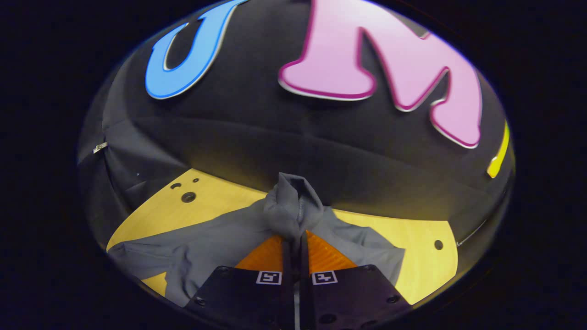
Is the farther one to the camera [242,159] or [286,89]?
[242,159]

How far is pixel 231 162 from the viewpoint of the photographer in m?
0.333

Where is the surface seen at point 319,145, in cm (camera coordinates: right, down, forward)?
(4.1, -4.3, 23.5)

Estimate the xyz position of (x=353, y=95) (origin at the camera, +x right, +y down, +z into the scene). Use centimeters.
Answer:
(7.3, -10.3, 15.0)

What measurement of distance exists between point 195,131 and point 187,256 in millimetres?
314

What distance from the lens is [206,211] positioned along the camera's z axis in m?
0.338

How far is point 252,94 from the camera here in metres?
0.185

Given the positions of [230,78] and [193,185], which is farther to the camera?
[193,185]

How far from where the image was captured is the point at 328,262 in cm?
8.0

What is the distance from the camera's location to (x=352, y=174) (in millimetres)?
271

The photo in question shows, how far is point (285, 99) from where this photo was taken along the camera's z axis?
183 mm

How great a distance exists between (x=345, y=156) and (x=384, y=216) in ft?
0.957

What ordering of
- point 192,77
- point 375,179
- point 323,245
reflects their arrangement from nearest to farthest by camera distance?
point 323,245, point 192,77, point 375,179

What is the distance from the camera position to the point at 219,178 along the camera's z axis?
45.4 centimetres

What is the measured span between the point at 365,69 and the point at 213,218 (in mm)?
441

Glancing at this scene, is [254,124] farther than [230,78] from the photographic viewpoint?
Yes

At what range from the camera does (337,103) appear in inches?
6.71

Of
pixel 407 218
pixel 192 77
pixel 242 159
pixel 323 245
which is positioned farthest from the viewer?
pixel 407 218

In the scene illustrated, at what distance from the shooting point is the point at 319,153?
0.817 feet

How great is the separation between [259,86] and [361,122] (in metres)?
0.154

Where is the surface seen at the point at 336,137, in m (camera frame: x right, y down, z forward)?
(0.064, -0.054, 0.215)

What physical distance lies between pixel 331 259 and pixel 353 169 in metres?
0.208
